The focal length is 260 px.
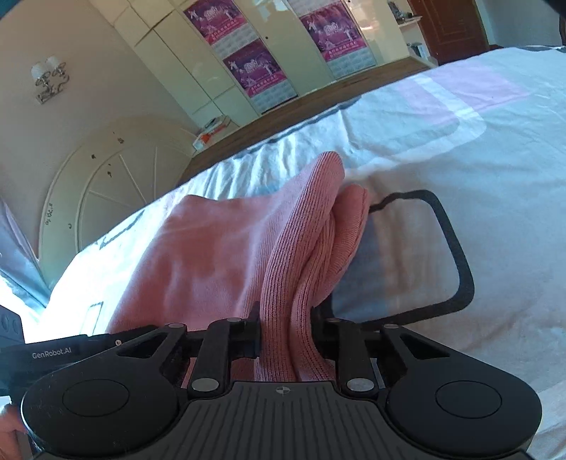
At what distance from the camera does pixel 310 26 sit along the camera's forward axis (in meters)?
1.609

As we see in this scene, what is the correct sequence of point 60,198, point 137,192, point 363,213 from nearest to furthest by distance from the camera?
point 363,213 < point 60,198 < point 137,192

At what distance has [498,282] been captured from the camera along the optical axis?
0.392 feet

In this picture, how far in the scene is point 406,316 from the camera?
0.478 ft

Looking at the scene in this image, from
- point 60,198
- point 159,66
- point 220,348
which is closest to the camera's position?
point 220,348

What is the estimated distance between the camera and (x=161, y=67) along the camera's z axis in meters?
1.872

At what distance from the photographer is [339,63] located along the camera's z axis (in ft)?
6.043

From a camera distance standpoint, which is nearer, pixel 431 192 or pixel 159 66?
pixel 431 192

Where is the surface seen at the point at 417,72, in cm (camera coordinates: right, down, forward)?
(74.7, -96.0, 109.8)

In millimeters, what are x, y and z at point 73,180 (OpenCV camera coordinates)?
(-1193, -362, 1115)

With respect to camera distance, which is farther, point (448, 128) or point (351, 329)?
point (448, 128)

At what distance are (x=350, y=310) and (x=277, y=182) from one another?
204 millimetres

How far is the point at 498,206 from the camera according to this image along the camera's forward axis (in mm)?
144

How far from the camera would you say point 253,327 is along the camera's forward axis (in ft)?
0.324

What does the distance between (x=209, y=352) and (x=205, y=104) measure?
264.8 centimetres

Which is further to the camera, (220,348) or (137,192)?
(137,192)

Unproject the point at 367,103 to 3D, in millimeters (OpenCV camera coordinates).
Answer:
(122, -206, 332)

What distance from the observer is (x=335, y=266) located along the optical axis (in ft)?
0.433

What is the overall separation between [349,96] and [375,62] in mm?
1003

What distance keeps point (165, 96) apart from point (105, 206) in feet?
4.581

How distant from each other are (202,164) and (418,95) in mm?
1786

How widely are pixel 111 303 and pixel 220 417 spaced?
1.586 ft

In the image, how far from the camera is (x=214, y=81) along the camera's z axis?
203.1 centimetres
